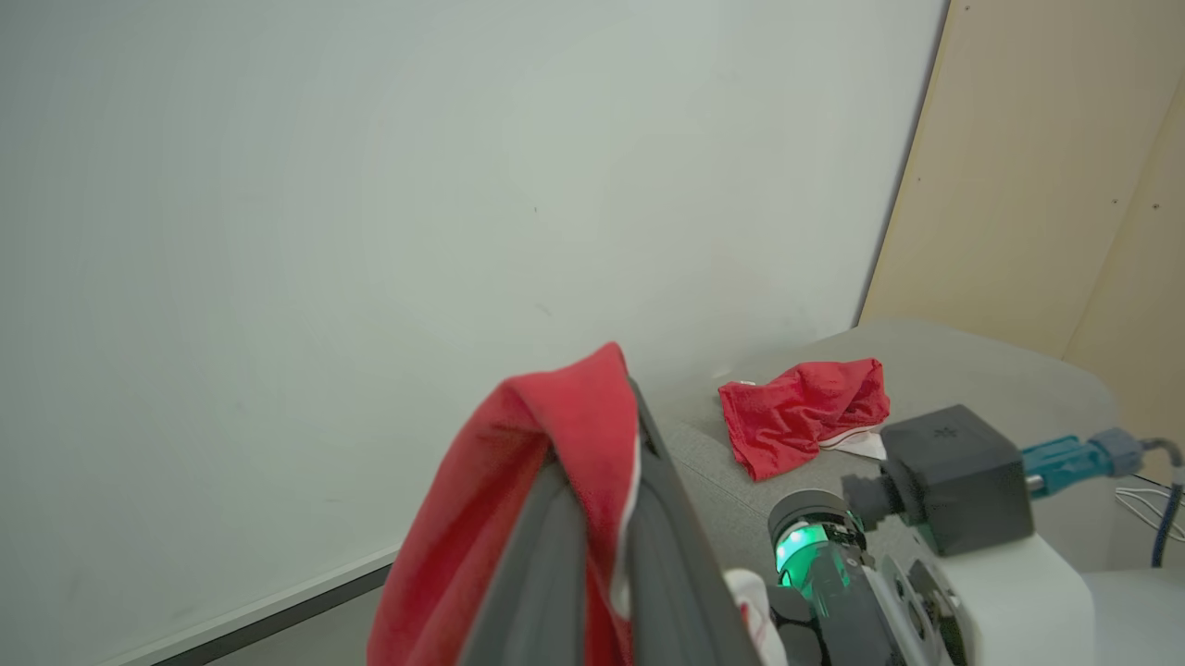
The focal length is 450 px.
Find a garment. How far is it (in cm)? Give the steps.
Position in the image: (792, 414)
Endpoints: (730, 435), (885, 394)
Size in pixels = sqrt((885 - 730)^2 + (435 - 394)^2) = 160 px
Physical size: about 19.3 cm
Distance = focal length * physical size / size in pixels = 450 * 19.3 / 160 = 54.3 cm
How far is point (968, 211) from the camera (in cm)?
121.9
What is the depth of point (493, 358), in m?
0.74
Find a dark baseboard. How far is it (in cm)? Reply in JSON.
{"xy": [232, 644], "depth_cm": 60.4}
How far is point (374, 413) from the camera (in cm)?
64.0
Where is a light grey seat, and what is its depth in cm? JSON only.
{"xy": [1042, 400], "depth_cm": 70.9}
